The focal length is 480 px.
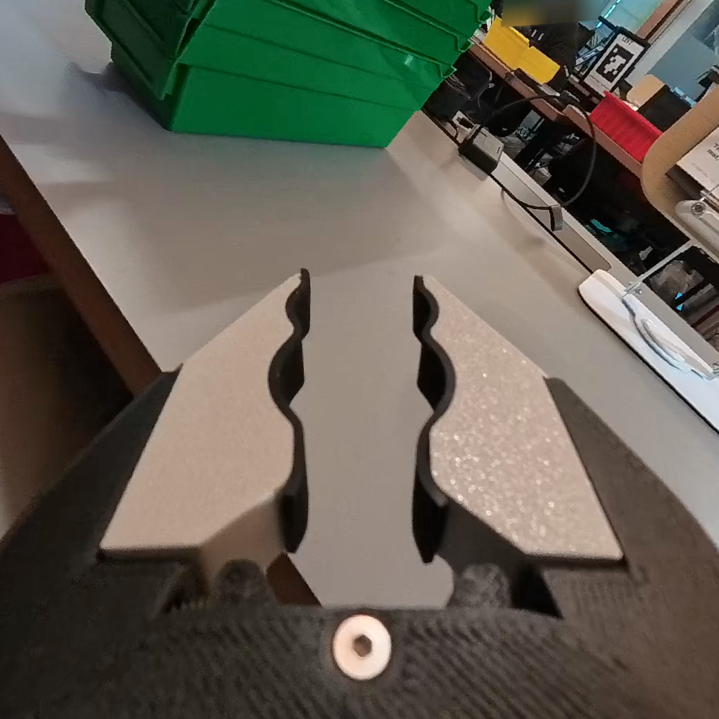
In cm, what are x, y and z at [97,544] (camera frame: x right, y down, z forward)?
(-3.5, 2.4, 6.6)

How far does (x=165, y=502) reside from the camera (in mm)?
71

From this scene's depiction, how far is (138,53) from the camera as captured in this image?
273 mm

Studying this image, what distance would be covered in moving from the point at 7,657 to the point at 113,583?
0.038 ft

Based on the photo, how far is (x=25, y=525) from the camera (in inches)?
2.69

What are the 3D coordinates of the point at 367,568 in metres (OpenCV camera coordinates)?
(0.004, 0.082, 0.199)

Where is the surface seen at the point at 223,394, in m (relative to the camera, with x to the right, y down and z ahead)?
(-0.025, 0.006, 0.089)

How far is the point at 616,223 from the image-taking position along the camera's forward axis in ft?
7.369

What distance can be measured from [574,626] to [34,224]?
0.265 meters

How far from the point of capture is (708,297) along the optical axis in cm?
379.2

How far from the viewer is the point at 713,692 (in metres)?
0.053

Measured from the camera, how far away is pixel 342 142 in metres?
0.435

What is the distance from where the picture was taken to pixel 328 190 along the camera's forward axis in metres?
0.374

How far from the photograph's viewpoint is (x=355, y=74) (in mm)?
359
